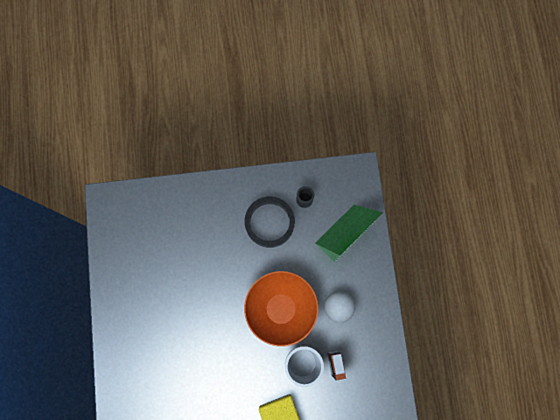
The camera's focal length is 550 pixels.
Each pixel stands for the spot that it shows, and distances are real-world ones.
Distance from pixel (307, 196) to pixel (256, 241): 14 cm
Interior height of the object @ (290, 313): 6 cm
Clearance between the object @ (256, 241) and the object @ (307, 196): 2 cm
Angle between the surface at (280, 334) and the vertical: 35 deg
